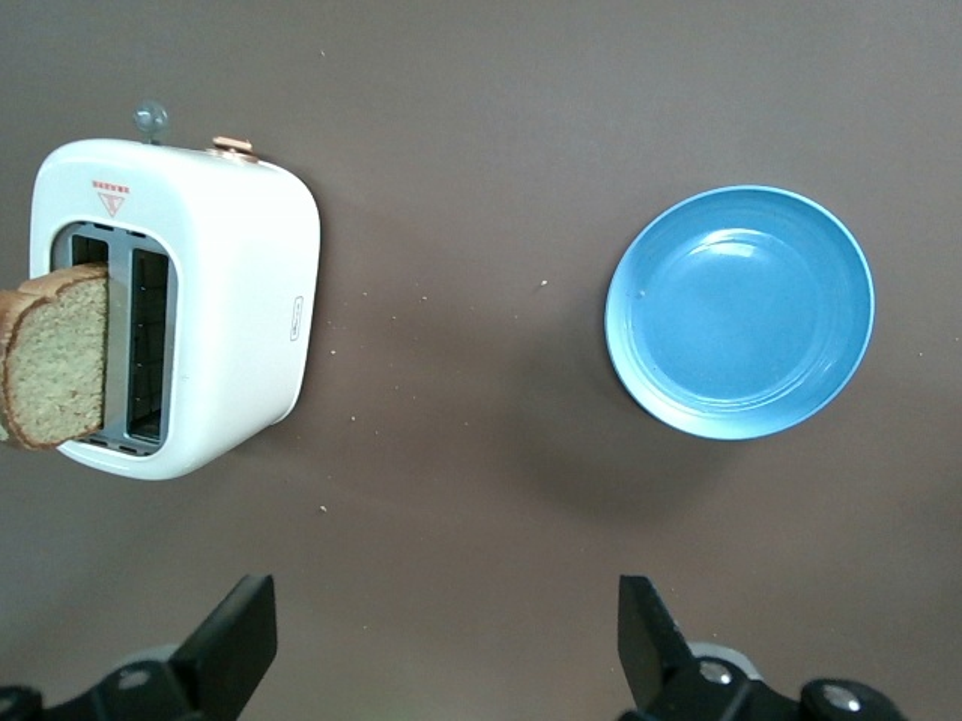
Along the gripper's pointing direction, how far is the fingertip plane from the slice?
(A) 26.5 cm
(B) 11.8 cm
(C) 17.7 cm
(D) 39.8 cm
(C)

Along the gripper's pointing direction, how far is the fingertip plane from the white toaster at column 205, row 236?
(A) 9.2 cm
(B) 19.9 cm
(B)

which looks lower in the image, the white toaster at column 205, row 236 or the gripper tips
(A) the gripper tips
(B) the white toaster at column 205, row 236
(A)

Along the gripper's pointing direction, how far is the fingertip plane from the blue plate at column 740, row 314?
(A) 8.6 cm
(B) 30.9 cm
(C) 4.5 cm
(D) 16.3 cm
(B)

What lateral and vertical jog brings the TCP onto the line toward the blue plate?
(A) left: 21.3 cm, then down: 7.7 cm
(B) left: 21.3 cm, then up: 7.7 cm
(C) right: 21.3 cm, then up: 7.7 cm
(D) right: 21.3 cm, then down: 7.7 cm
(C)

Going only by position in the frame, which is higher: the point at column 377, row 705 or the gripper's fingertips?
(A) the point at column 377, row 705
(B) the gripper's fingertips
(B)

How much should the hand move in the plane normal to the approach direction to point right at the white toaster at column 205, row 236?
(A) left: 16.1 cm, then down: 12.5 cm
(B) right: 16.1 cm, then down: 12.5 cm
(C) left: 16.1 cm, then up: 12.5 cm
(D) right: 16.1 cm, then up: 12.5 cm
(C)

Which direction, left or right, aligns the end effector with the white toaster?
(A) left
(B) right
(A)

